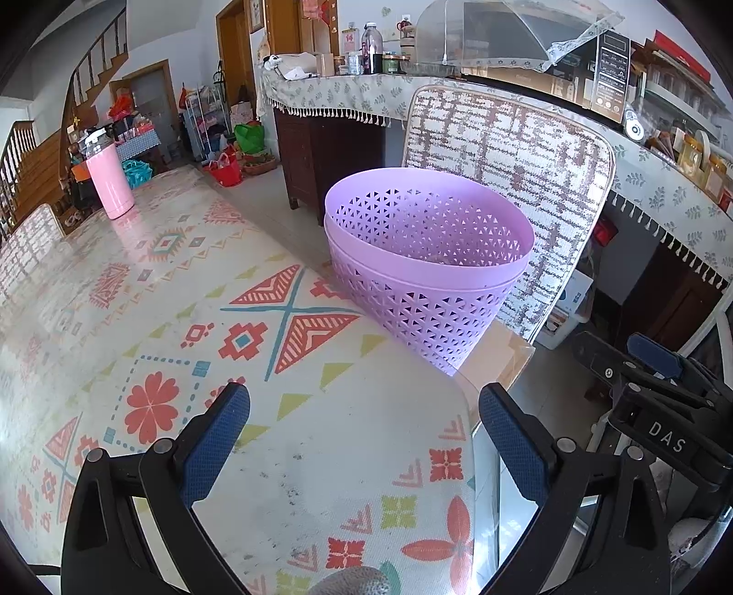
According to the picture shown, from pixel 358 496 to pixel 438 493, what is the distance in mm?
39

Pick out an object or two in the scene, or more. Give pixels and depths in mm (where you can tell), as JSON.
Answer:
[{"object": "pink thermos", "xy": [110, 183]}, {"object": "purple perforated trash basket", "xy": [426, 256]}, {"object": "patterned tablecloth", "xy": [183, 320], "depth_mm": 194}, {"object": "fringed cloth", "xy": [504, 91], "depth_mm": 519}]

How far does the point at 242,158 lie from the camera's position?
2.395 meters

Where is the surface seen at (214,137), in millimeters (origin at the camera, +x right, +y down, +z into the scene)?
(-2013, -2232, 2884)

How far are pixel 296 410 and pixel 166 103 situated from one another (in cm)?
532.1

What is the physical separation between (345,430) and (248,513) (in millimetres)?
71

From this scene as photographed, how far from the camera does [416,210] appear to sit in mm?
363

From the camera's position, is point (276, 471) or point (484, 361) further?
point (484, 361)

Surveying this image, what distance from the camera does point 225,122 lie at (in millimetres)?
2893

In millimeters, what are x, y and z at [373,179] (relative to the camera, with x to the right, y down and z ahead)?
(10, -152, 319)

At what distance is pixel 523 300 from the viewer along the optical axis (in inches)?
19.44

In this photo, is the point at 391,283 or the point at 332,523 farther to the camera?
the point at 391,283

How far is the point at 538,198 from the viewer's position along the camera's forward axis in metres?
0.392

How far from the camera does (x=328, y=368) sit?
6.49 inches

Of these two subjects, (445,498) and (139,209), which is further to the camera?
(139,209)

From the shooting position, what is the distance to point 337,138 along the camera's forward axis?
4.391ft

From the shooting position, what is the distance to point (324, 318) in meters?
0.192

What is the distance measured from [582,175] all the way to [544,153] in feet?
0.247
